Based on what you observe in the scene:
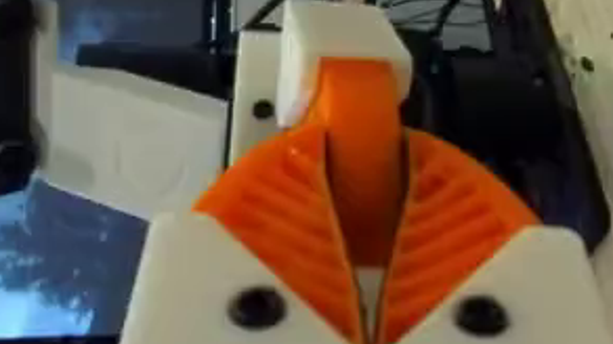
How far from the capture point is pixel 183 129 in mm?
308

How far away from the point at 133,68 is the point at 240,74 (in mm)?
111

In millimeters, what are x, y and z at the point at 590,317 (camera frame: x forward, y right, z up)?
(140, 52, -27)

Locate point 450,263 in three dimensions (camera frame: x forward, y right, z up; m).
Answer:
(0.159, 0.030, -0.019)

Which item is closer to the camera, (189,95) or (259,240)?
(259,240)

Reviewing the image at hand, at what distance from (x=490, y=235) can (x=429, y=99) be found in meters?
0.284

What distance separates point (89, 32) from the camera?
3.143m

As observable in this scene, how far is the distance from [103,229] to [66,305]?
0.939ft

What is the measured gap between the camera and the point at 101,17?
124.96 inches

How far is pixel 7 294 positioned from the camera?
274.9 centimetres

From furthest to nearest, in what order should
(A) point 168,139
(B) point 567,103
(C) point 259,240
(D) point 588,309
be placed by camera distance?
1. (B) point 567,103
2. (A) point 168,139
3. (C) point 259,240
4. (D) point 588,309

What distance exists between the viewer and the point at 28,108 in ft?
1.086

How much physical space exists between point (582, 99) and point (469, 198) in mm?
288

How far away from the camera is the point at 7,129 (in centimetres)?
33.1

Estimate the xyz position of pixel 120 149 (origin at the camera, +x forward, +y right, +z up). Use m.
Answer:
(0.321, -0.076, 0.010)

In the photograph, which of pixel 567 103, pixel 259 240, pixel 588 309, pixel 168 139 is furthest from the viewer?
pixel 567 103

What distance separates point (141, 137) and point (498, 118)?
0.222m

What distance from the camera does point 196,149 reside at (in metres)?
0.308

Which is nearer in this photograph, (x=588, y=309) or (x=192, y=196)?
(x=588, y=309)

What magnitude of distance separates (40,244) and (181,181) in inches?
104.87

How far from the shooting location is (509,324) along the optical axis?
0.460ft

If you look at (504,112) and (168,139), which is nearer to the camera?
(168,139)

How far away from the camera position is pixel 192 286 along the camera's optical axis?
147 millimetres
